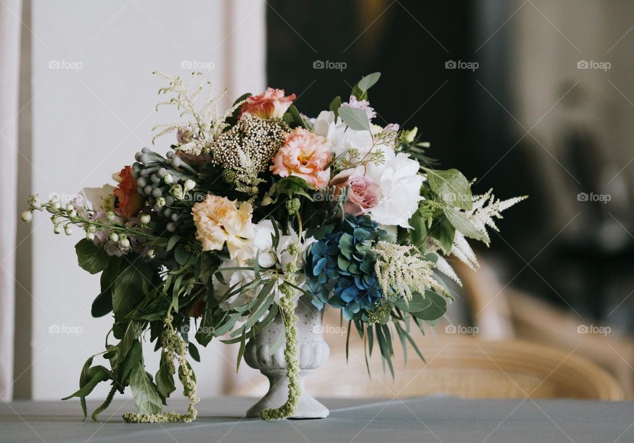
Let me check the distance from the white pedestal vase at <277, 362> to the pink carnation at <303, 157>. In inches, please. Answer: Around 9.8 inches
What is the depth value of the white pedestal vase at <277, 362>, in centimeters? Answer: Around 126.1 centimeters
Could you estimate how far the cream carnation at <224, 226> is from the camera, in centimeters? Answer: Around 117.0 centimeters
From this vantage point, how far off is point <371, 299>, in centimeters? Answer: Around 120.3 centimeters
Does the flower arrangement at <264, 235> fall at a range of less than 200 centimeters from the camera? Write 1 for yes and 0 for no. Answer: 1
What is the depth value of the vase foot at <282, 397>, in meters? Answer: Around 1.285 meters
